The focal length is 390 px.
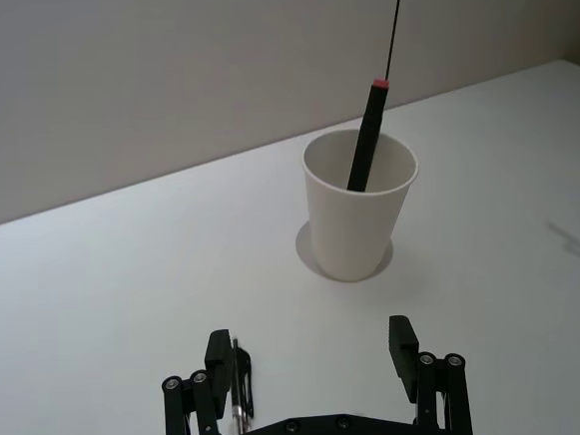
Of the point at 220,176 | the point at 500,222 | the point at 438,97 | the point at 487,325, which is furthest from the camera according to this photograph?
the point at 438,97

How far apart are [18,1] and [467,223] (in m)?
0.43

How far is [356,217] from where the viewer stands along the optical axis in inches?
10.79

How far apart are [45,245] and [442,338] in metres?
0.35

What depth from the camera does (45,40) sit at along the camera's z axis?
1.055 ft

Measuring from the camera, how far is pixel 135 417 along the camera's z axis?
0.846ft

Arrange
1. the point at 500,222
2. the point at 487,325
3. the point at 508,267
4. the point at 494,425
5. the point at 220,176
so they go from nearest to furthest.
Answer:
the point at 494,425 < the point at 487,325 < the point at 508,267 < the point at 500,222 < the point at 220,176

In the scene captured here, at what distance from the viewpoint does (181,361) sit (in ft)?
0.93

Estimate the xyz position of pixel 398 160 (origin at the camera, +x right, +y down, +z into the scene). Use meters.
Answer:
(0.084, -0.044, 0.300)

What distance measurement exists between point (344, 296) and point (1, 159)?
0.33 m

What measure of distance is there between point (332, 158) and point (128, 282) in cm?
20.0

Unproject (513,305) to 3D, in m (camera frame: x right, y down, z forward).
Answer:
(0.184, 0.073, 0.322)

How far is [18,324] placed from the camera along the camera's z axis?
0.30 meters

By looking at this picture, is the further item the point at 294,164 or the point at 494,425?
the point at 294,164

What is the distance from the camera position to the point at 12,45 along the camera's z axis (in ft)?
1.03

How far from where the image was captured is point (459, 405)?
147mm

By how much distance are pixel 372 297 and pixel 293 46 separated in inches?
11.23

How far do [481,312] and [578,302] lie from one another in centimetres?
9.2

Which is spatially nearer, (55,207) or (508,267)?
(508,267)

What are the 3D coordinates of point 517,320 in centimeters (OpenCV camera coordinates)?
(18.2, 8.2, 31.2)

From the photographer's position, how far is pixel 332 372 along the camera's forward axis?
0.918 feet

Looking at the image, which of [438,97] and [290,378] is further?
[438,97]

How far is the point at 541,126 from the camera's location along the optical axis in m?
0.54
